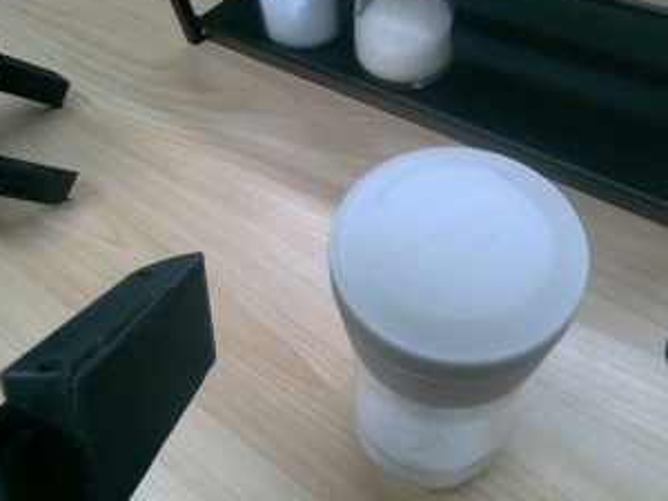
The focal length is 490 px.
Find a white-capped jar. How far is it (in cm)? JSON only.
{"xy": [459, 301], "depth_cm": 9.5}
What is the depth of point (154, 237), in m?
0.268
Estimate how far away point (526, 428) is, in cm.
20.6
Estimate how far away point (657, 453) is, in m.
0.200
